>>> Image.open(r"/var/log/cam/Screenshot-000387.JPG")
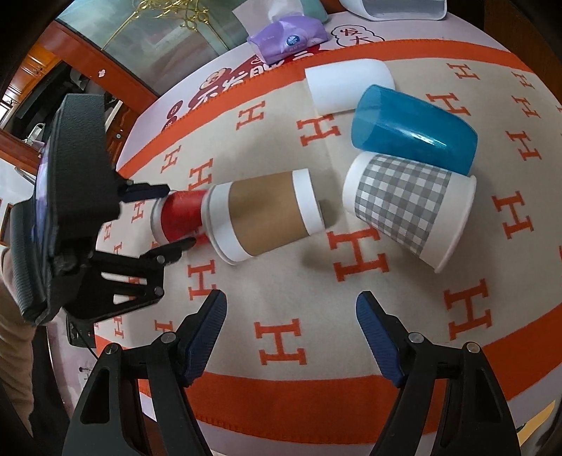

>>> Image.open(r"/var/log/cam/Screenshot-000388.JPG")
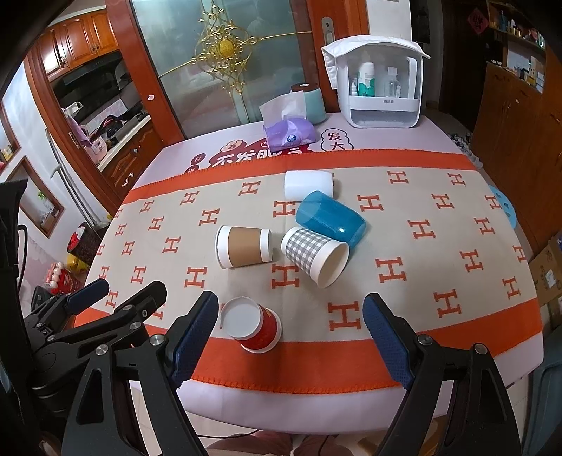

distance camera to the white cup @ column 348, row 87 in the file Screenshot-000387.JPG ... 0.180 m
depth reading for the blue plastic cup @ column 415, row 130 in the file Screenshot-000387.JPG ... 0.132 m
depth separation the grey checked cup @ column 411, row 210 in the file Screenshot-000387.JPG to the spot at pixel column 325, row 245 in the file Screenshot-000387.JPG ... 0.077 m
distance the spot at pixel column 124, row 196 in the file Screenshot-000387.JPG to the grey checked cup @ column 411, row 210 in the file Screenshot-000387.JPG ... 0.236 m
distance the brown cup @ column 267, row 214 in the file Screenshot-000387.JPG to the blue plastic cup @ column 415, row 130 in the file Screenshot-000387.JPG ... 0.135 m
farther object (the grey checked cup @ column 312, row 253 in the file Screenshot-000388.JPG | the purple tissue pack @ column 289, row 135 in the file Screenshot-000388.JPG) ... The purple tissue pack
